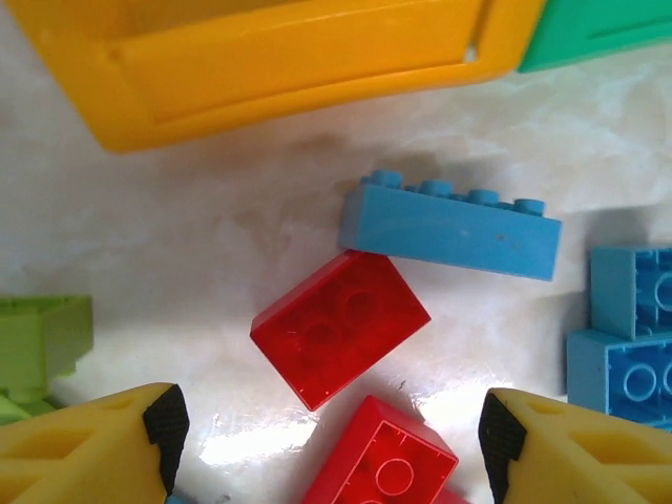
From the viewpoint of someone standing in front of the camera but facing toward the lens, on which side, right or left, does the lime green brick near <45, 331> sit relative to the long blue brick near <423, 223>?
right
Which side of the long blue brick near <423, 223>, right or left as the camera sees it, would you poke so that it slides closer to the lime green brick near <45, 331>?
right
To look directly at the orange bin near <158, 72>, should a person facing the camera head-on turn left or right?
right
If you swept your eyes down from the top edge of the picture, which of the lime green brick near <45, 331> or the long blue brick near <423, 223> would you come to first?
the long blue brick
